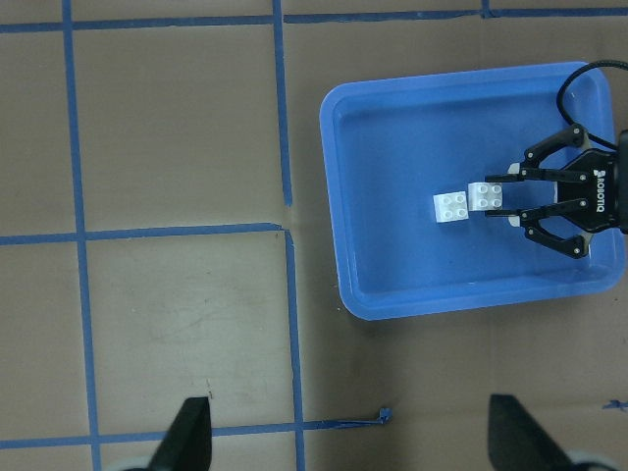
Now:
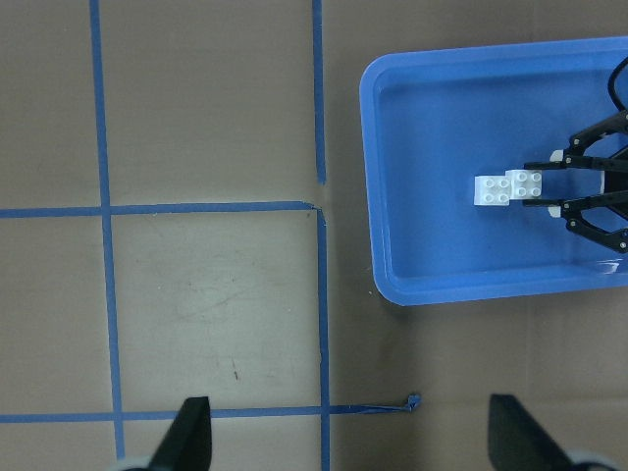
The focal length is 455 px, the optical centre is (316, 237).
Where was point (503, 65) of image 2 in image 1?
[455, 90]
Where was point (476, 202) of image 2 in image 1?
[436, 219]
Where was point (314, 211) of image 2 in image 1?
[282, 232]
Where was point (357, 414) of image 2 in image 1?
[330, 429]
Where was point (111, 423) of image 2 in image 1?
[88, 446]
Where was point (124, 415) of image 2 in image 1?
[100, 438]
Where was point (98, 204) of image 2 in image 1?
[73, 230]
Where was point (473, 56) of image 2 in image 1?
[425, 83]
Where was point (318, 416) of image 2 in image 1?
[292, 433]
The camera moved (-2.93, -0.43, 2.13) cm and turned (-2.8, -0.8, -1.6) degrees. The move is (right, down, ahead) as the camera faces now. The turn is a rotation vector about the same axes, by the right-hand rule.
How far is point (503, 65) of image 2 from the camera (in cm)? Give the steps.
Match in image 1: (455, 90)
Lens distortion: small
Corrected for the turn = (455, 90) rotated by (2.8, 0.8, 1.6) degrees = (469, 68)
Parallax in x = 469 − 503 = -34 px
Pixels from centre = 469 − 316 = 153 px
Depth = (focal length × move right − pixels from centre × move ahead) / parallax = (455 × (-2.93) − 153 × 2.13) / (-34) = (-1333.15 − 325.89) / (-34) = -1659.04 / (-34) = 48.8 cm
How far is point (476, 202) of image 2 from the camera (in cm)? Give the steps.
Match in image 1: (436, 219)
Lens distortion: small
Corrected for the turn = (436, 219) rotated by (2.8, 0.8, 1.6) degrees = (444, 200)
Parallax in x = 444 − 476 = -32 px
Pixels from centre = 444 − 316 = 128 px
Depth = (focal length × move right − pixels from centre × move ahead) / parallax = (455 × (-2.93) − 128 × 2.13) / (-32) = (-1333.15 − 272.64) / (-32) = -1605.79 / (-32) = 50.2 cm
